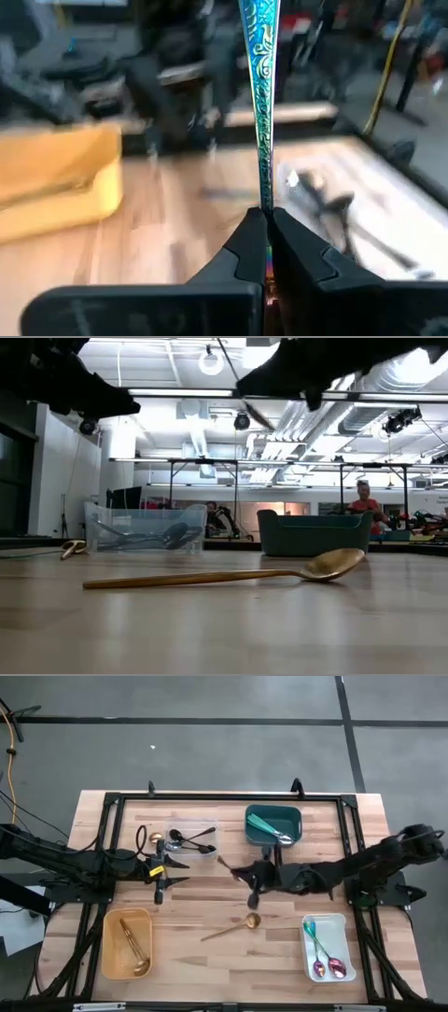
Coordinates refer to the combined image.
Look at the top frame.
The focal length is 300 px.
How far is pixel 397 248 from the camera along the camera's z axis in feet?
1.219

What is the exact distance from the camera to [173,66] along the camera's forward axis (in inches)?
10.70

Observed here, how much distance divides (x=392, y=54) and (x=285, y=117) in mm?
2057

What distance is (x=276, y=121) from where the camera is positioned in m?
0.667

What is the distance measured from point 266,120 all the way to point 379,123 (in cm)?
314.7

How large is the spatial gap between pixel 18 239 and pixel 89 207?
0.094 metres

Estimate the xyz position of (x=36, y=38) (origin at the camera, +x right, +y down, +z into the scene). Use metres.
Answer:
(-1.052, -0.729, 1.754)

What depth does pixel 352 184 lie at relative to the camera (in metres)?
0.489

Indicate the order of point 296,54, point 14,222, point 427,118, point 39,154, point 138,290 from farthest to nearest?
point 296,54 > point 427,118 > point 39,154 > point 14,222 > point 138,290

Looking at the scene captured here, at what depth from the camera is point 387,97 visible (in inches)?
130.68

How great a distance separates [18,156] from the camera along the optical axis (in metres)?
0.440

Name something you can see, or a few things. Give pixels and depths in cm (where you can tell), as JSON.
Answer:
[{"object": "slim iridescent blue-green utensil", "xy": [260, 103], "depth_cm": 9.2}, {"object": "shaft", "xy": [265, 201]}]

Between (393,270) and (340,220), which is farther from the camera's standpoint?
(340,220)

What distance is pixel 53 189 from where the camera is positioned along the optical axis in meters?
0.448

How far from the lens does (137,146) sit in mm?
555

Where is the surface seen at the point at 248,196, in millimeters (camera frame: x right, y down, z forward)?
(37, 43, 463)

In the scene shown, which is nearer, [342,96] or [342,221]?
[342,221]

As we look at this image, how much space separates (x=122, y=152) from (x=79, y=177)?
104 millimetres
